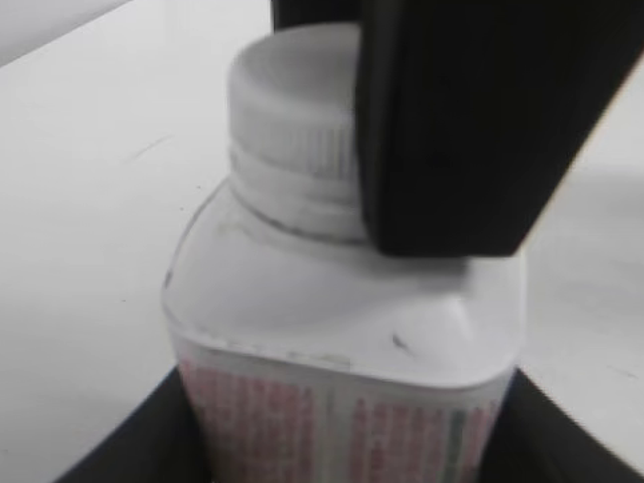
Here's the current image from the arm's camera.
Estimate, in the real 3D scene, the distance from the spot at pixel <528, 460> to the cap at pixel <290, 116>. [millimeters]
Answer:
56 mm.
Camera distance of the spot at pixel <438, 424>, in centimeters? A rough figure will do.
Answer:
9 cm.
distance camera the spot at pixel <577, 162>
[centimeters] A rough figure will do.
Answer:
34 cm.
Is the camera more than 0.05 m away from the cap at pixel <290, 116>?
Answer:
Yes.
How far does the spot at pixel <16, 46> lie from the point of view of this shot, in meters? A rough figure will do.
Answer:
0.49 m.
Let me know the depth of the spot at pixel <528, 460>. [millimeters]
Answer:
90 mm.
